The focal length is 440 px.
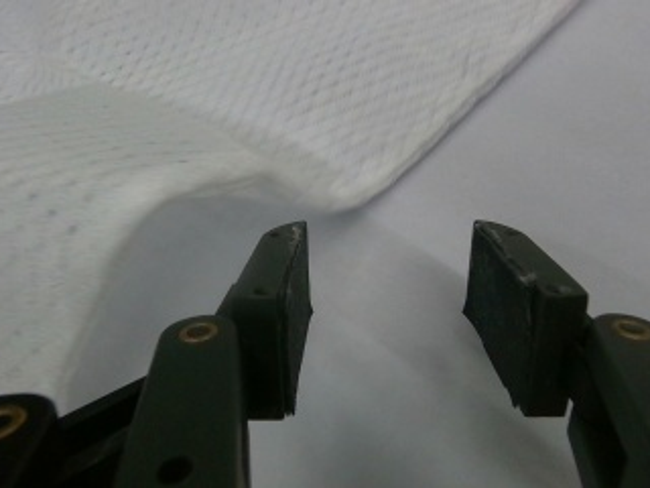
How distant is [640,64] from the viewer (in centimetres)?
13.6

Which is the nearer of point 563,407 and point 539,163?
point 563,407

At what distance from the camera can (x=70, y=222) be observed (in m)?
0.16

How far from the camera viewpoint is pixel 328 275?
13.2 cm

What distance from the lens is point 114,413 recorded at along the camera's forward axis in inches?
2.60

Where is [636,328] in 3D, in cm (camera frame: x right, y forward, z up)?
(4.7, 6.2, -1.3)

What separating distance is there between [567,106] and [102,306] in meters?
0.16

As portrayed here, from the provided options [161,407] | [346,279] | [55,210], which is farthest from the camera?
[55,210]

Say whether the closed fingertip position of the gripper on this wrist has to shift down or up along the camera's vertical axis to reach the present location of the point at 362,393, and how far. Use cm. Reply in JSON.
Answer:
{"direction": "down", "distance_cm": 3.3}

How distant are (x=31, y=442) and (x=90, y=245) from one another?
0.362 feet

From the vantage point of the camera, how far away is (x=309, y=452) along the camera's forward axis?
0.11 m

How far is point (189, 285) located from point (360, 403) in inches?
2.52

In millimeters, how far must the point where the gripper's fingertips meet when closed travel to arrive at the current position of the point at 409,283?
16

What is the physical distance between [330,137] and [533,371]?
0.11 meters

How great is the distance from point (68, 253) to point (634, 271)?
0.17 metres

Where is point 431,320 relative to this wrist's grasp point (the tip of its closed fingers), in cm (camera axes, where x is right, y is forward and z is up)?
(1.0, 0.8, -1.4)

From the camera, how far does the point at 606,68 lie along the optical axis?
139mm

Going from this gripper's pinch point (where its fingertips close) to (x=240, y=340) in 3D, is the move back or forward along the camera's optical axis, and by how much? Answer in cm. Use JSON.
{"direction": "back", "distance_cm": 4.0}

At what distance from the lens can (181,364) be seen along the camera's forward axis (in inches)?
2.46

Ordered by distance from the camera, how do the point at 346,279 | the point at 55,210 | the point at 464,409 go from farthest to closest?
the point at 55,210
the point at 346,279
the point at 464,409

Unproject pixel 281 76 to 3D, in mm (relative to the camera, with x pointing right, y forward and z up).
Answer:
(-16, 168, 63)

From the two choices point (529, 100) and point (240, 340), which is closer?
point (240, 340)

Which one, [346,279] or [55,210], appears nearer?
[346,279]

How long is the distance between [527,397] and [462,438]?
0.134 feet

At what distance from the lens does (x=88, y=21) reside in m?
0.20

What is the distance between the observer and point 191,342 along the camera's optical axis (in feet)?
0.22

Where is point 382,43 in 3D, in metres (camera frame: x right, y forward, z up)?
(0.022, 0.165, 0.075)
